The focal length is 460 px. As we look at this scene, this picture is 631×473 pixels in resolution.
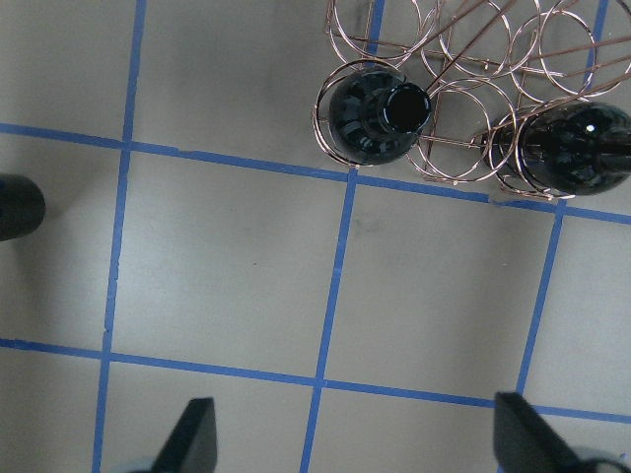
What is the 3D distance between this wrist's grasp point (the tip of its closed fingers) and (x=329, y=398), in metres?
0.398

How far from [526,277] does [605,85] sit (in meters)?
0.223

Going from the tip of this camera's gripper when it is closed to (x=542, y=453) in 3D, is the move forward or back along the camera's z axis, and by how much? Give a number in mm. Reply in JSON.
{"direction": "back", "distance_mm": 47}

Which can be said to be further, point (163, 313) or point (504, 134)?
point (163, 313)

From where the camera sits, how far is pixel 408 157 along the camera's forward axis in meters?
0.481

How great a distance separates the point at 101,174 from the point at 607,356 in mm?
615

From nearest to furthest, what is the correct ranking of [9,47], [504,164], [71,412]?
[504,164]
[9,47]
[71,412]

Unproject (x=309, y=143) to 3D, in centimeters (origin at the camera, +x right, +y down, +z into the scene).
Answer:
(-1.3, -9.7, 49.1)

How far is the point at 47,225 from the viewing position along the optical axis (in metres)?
0.494

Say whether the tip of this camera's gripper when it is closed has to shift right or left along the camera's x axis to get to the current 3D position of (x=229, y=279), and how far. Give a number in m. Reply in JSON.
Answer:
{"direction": "left", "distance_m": 0.114}

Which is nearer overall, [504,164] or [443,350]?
[504,164]

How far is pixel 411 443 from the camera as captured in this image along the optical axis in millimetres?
546

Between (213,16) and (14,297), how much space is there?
14.81 inches

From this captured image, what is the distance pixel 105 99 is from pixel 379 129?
33.1 cm

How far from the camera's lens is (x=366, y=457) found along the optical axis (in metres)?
0.547

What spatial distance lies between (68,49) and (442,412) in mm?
576

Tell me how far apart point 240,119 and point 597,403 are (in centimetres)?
53.6

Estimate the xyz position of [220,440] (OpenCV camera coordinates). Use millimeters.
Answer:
(-119, 246, 538)

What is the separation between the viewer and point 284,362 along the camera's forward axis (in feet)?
1.725

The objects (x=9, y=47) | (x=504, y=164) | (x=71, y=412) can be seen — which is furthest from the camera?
(x=71, y=412)

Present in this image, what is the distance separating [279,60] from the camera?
0.477 meters

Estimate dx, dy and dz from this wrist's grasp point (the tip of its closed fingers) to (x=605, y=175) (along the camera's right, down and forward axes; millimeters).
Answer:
(190, -101, 161)

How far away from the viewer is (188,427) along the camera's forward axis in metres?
0.124

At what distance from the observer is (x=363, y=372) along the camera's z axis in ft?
1.742

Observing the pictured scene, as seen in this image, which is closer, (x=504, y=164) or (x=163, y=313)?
(x=504, y=164)

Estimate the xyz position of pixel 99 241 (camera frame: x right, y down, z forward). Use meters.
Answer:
(-0.244, 0.009, 0.499)

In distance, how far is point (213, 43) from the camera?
0.473m
